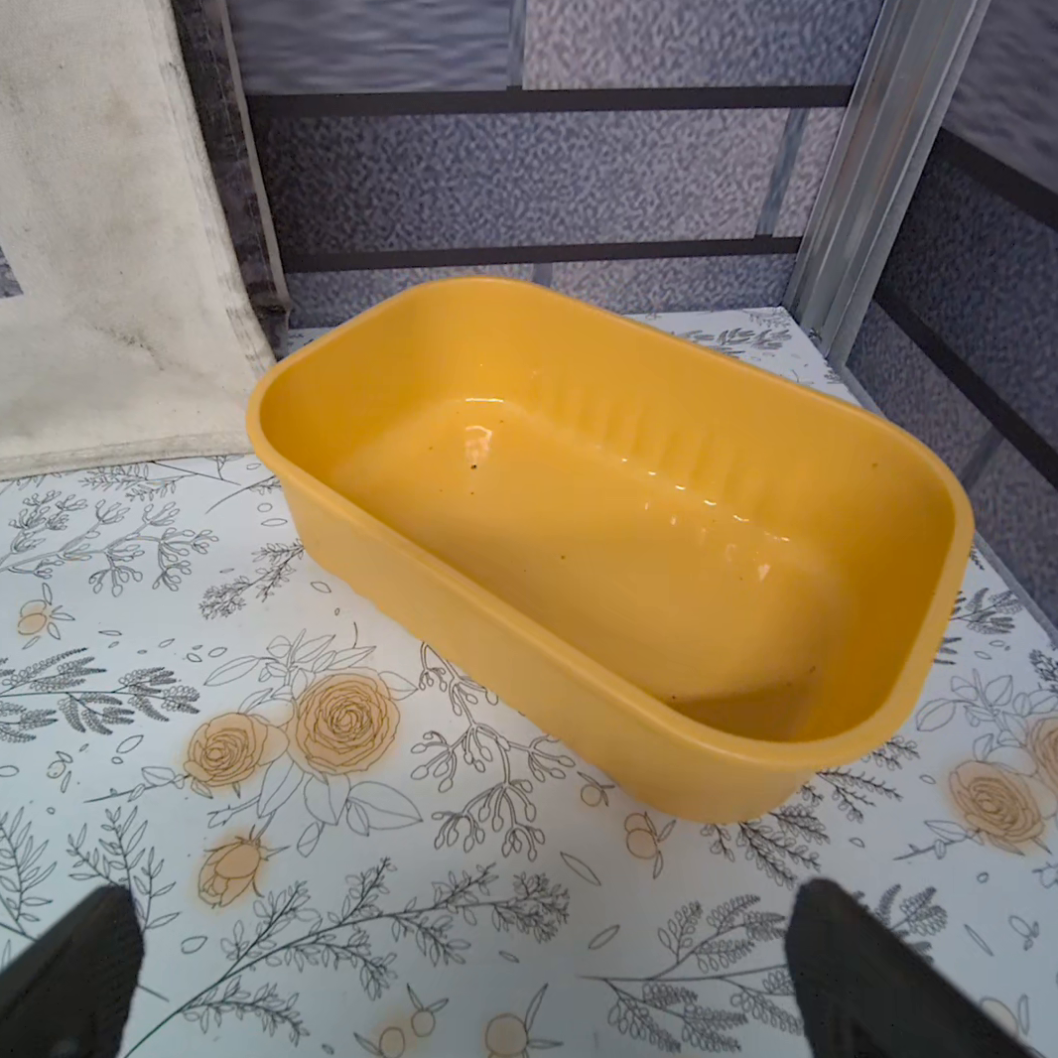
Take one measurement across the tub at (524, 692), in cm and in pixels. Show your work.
Real span ≈ 23.0 cm
Edge pixels: (248, 409), (928, 675)
Span in pixels = √((928 − 248)² + (675 − 409)²) = 730 px
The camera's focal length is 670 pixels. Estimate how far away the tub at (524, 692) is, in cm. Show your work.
Depth = focal length × real span ÷ span in pixels = 670 × 23.0 ÷ 730 = 21.1 cm
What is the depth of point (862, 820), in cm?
21.7
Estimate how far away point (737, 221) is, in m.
0.455
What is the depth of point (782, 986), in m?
0.186
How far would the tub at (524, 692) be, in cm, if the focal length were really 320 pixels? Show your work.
Depth = focal length × real span ÷ span in pixels = 320 × 23.0 ÷ 730 = 10.1 cm
